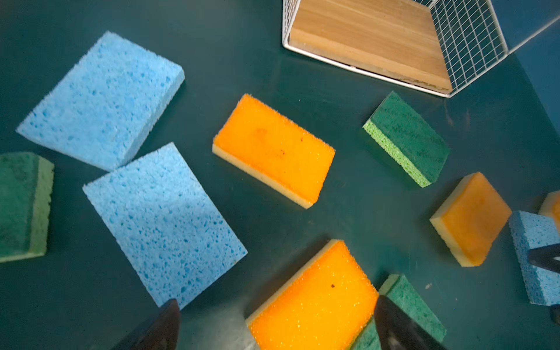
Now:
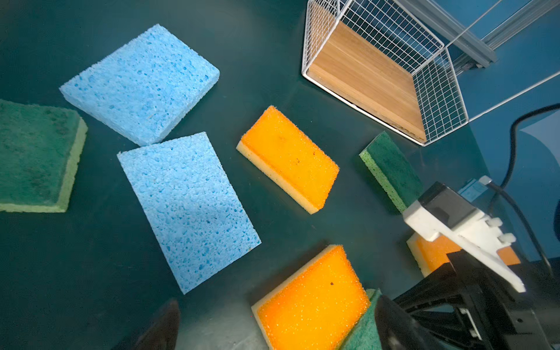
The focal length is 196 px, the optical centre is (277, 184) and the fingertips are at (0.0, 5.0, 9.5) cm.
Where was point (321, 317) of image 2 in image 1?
[322, 324]
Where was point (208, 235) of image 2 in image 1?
[187, 254]
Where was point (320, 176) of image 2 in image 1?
[312, 164]
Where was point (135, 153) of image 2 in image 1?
[100, 182]
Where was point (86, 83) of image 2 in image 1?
[41, 118]
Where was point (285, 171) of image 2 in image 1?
[269, 167]
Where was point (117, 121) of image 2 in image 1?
[79, 152]
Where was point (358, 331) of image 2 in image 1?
[368, 332]
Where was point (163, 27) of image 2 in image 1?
[114, 33]
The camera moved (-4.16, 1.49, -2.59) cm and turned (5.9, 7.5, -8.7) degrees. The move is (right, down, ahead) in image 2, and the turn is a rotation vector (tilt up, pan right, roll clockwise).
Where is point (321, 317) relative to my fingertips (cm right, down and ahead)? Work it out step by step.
Same point in image 1: (322, 324)
Lens distortion: small
Corrected for the turn = (322, 324) rotated by (-5.9, -7.5, 8.7) degrees = (274, 358)
Disparity in x = 274 − 321 = -47 px
Pixels from centre = 274 − 277 = -3 px
Depth = (focal length × move right − pixels from centre × move ahead) / disparity = (196 × (-4.16) − (-3) × (-2.59)) / (-47) = (-815.36 − 7.77) / (-47) = -823.13 / (-47) = 17.5 cm
Right of the camera ≈ 4.0 cm
Down from the camera ≈ 11.1 cm
Offset = (right, down, depth) − fingertips = (4.0, 11.1, 17.5) − (0.0, 5.0, 9.5) = (4.0, 6.1, 8.0) cm
Between the fingers? no
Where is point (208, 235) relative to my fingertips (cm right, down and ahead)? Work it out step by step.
Same point in image 1: (187, 254)
Lens distortion: small
Corrected for the turn = (187, 254) rotated by (-5.9, -7.5, 8.7) degrees = (136, 266)
Disparity in x = 136 − 208 = -72 px
Pixels from centre = 136 − 277 = -141 px
Depth = (focal length × move right − pixels from centre × move ahead) / disparity = (196 × (-4.16) − (-141) × (-2.59)) / (-72) = (-815.36 − 365.19) / (-72) = -1180.55 / (-72) = 16.4 cm
Right of the camera ≈ -5.8 cm
Down from the camera ≈ 4.0 cm
Offset = (right, down, depth) − fingertips = (-5.8, 4.0, 16.4) − (0.0, 5.0, 9.5) = (-5.8, -1.0, 6.9) cm
Between the fingers? no
